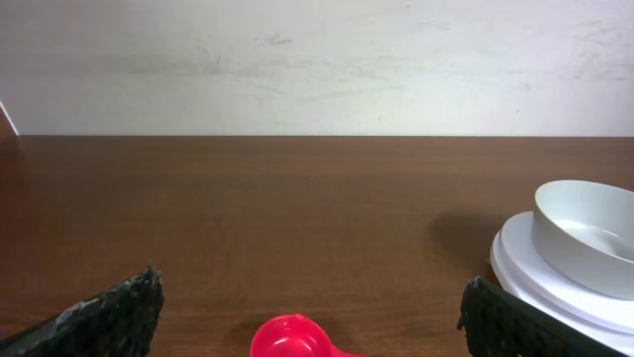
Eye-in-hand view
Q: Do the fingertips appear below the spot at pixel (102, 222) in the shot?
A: Yes.
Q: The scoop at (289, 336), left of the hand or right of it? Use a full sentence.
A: Relative to my fingers, the scoop at (289, 336) is on my left.
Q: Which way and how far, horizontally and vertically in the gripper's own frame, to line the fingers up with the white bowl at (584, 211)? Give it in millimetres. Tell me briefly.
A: The gripper should go 270 millimetres right and 98 millimetres down.
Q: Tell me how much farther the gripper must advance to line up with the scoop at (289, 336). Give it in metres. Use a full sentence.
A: The approach depth from the fingertips to the scoop at (289, 336) is about 0.094 metres.
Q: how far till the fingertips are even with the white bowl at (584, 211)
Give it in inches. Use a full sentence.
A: The forward offset of the white bowl at (584, 211) from the gripper's fingertips along the gripper's pointing direction is 8.0 inches.
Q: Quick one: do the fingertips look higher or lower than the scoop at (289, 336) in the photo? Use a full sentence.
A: The fingertips are higher in the photo.
